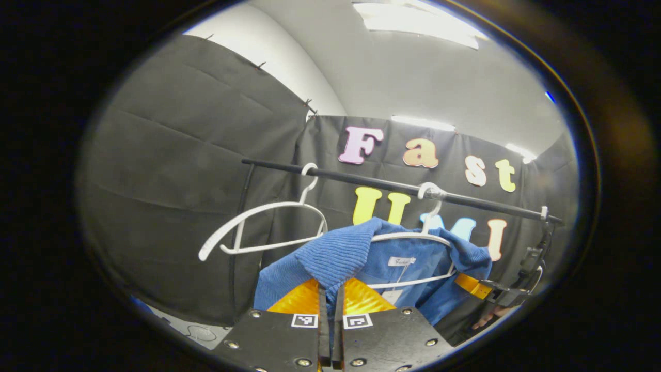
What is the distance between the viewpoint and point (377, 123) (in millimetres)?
1178

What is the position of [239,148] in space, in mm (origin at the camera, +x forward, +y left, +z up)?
(851, 536, 261)

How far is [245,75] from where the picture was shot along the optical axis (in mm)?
827

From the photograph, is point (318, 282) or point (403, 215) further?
point (403, 215)

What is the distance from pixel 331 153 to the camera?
46.00 inches

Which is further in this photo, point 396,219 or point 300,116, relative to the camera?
point 300,116

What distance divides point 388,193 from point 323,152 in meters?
0.57

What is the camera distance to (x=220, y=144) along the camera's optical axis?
0.74m

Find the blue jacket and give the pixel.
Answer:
(413, 268)

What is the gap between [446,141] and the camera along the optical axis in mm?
979

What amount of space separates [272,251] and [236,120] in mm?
972

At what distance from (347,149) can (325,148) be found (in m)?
0.17

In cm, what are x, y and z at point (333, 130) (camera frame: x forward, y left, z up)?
(124.5, -3.1, 51.5)

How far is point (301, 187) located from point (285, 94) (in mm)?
934

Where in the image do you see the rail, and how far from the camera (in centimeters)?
[392, 186], 27.1 centimeters

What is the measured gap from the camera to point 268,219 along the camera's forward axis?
100.9 centimetres

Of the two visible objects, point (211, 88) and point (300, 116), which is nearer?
point (211, 88)

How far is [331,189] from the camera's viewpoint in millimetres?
1045

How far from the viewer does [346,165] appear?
3.651 feet
